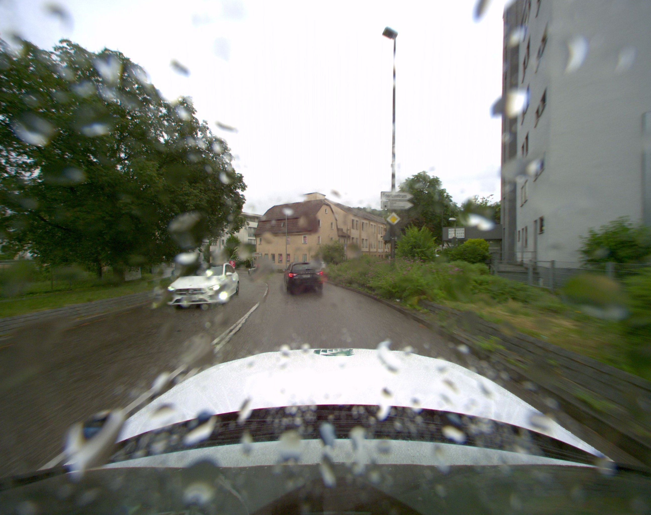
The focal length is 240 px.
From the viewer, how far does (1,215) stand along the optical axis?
30.2ft

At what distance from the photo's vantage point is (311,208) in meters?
41.5

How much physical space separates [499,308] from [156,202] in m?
14.6

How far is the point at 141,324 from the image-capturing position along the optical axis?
6075mm

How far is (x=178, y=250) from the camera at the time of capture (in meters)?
15.0

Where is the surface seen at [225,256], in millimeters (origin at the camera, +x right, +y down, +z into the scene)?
(-23905, -12, 55888)

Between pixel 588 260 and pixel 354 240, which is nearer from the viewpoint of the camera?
pixel 588 260

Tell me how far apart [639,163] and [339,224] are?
4312 cm

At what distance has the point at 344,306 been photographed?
24.1 ft

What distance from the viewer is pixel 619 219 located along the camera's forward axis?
7.49m

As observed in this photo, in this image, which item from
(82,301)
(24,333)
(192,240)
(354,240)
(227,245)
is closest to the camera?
(24,333)

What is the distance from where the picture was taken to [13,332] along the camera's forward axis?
4.96m

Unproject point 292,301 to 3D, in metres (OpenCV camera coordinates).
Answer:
(-1.35, 1.62, 8.87)

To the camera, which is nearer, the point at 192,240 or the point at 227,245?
the point at 192,240

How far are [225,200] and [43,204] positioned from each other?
25.2 feet

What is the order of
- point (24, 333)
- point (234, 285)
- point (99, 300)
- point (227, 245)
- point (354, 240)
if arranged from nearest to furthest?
point (24, 333)
point (99, 300)
point (234, 285)
point (354, 240)
point (227, 245)

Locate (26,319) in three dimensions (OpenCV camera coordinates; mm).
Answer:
(-6685, 1372, 5372)

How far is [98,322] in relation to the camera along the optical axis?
6.61 m

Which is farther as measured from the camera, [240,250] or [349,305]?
[240,250]

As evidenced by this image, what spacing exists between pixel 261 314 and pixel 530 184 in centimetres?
1593

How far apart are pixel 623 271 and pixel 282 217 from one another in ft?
141

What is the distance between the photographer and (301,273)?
1073 centimetres

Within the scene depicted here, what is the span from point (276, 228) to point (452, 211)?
29.9 m
